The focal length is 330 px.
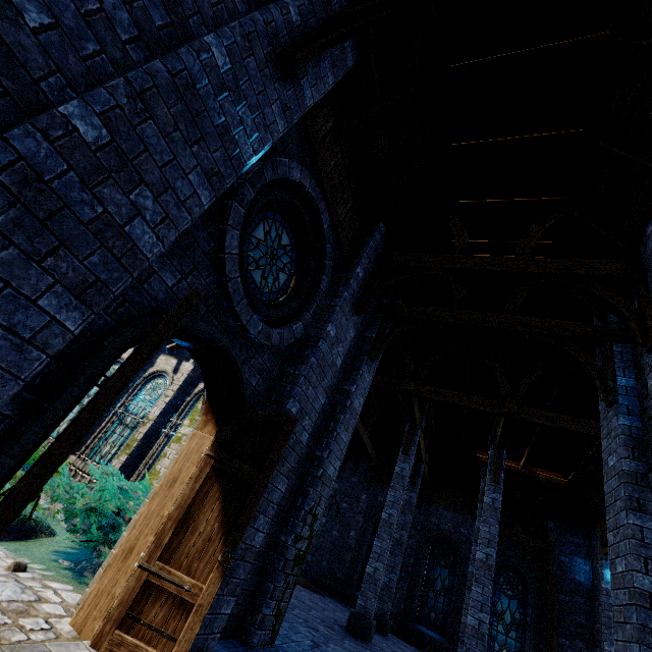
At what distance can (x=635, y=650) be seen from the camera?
3844 millimetres

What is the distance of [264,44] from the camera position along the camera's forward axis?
10.9 ft

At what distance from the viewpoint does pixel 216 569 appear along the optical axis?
11.1 feet

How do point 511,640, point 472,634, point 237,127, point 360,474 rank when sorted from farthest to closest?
point 360,474 > point 511,640 > point 472,634 > point 237,127

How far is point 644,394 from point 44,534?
1072 cm

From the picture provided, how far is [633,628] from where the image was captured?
3957 mm

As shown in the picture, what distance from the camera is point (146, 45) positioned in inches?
102

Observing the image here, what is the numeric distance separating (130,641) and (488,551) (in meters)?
10.5

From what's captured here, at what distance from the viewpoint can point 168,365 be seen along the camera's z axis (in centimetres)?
1373

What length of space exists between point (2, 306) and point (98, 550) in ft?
15.1

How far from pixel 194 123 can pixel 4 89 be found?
1173 millimetres

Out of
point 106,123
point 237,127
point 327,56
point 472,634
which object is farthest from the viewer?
point 472,634

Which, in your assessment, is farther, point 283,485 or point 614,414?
point 614,414

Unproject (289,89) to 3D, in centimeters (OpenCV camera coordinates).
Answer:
(-42, -274, 377)

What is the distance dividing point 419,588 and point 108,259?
19.7 metres

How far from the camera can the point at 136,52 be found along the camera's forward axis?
254 cm

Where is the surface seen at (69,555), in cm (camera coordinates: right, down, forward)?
(-420, 376, 534)

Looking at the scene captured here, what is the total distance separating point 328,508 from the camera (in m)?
19.0

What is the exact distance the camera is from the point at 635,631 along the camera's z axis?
390cm

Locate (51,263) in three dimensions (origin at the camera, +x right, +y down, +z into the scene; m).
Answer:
(-1.69, -0.39, 2.01)

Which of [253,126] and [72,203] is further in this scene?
[253,126]

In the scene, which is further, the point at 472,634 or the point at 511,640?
the point at 511,640

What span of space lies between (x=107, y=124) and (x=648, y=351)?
6558 millimetres
